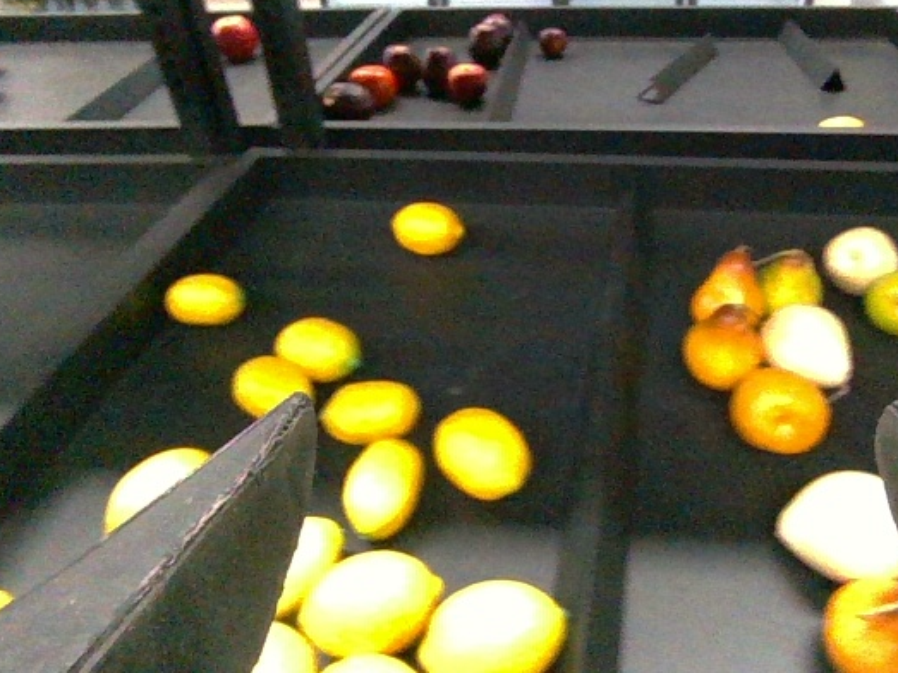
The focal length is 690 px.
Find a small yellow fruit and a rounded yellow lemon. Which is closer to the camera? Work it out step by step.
Small yellow fruit: at (266, 380), depth ≈ 64.3 cm
Rounded yellow lemon: at (479, 448), depth ≈ 55.3 cm
Comparison: 55.3 < 64.3
Closer: rounded yellow lemon
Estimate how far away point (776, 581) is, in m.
0.50
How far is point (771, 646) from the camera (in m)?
0.46
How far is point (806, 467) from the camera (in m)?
0.58
